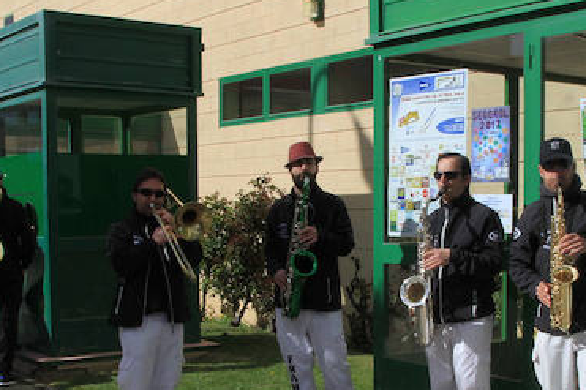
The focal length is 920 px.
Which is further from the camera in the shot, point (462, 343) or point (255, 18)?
point (255, 18)

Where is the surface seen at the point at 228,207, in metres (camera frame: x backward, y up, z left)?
(-13.31, -0.20, 0.92)

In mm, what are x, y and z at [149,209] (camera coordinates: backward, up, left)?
(-6760, -112, 1034)

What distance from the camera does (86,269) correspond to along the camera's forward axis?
33.9 ft

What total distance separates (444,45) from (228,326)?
779 cm

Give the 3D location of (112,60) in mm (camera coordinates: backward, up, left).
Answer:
(-10338, 1436, 1941)

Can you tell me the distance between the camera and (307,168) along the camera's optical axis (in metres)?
7.19

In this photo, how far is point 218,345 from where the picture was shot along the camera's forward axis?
38.4 feet

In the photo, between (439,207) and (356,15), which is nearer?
(439,207)

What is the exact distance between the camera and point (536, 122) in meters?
6.15

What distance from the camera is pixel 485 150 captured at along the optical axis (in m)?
6.75

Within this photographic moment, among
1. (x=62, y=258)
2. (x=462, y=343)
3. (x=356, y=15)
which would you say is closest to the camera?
(x=462, y=343)

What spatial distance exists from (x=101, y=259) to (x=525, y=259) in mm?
5930

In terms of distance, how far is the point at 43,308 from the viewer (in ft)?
33.6

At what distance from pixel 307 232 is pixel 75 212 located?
4.26 meters

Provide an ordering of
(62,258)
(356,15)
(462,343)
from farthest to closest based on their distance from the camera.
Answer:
(356,15)
(62,258)
(462,343)

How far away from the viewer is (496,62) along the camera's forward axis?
6855 millimetres

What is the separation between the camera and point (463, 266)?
602cm

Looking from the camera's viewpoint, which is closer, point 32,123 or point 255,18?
point 32,123

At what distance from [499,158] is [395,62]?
125 centimetres

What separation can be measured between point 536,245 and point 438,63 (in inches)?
81.4

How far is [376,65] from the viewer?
24.4 ft

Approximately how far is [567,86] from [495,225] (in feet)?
3.45
